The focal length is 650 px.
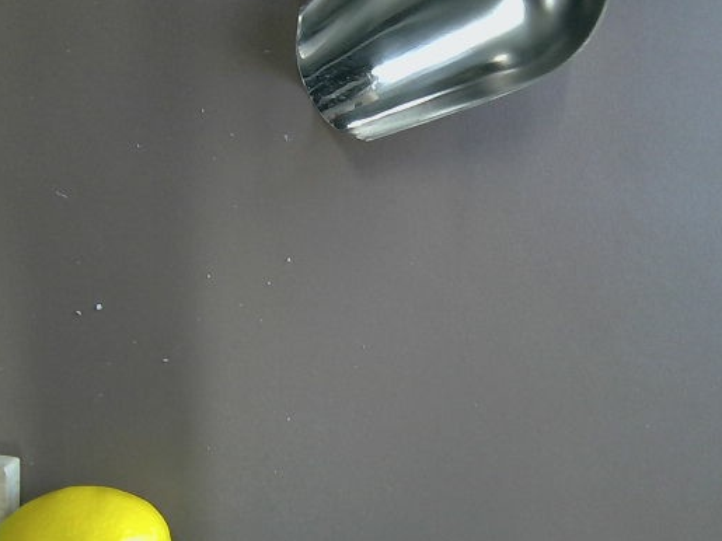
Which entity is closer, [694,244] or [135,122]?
[135,122]

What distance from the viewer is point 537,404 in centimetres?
36.3

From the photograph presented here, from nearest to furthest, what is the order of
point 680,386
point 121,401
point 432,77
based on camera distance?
point 432,77
point 121,401
point 680,386

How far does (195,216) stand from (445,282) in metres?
0.14

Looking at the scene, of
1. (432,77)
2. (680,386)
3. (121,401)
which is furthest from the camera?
(680,386)

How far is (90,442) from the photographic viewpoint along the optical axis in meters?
0.34

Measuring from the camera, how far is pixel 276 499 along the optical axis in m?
0.36

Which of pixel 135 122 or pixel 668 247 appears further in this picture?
pixel 668 247

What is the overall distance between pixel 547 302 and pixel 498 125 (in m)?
0.10

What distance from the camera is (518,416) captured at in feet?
1.19

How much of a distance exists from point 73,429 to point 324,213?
0.18m

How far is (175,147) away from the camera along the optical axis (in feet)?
1.09

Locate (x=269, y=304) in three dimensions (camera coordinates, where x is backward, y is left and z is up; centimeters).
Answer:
(-34.4, 4.9, -1.8)

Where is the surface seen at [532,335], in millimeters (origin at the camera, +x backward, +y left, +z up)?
(-358, -93, -36)

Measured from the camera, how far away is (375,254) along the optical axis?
1.135 feet

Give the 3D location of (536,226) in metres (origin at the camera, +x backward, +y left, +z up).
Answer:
(-0.352, -0.093, 0.023)

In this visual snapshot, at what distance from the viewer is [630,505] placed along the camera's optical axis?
374 millimetres

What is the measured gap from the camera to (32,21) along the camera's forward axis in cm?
31.9

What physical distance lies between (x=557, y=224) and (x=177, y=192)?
20.2 centimetres

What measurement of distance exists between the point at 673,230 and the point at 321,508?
245 mm

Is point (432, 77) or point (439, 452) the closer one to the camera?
point (432, 77)

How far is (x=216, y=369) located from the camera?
345 mm

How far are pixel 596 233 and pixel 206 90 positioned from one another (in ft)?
0.72
